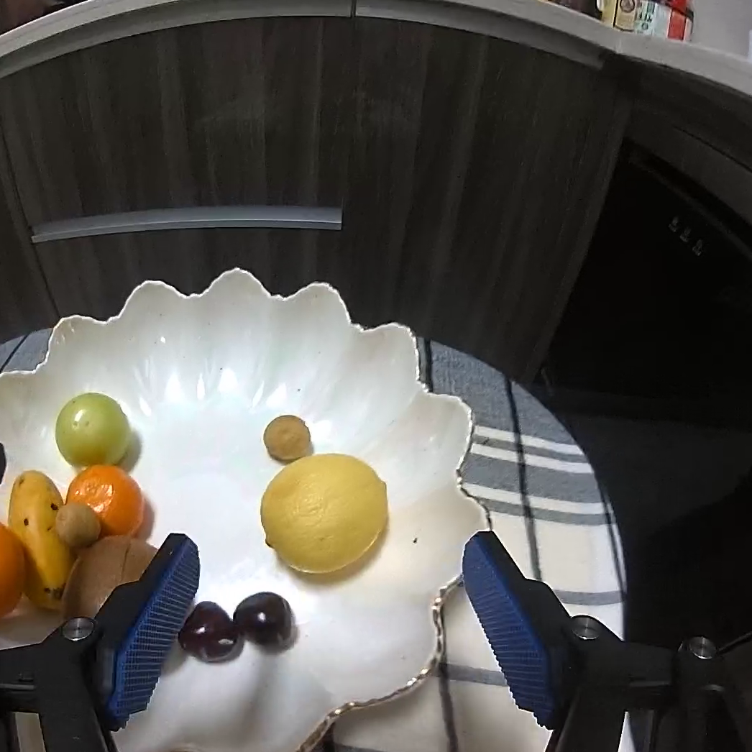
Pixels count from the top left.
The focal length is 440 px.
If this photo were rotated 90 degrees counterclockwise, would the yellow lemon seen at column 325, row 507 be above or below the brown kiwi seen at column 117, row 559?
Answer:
Above.
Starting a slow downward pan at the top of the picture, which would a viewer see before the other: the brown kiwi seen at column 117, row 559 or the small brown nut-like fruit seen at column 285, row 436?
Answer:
The small brown nut-like fruit.
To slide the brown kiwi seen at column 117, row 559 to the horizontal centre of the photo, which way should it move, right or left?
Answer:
Right.
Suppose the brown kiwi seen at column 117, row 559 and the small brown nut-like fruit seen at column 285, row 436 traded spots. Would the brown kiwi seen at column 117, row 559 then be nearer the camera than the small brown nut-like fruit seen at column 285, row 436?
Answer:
No.
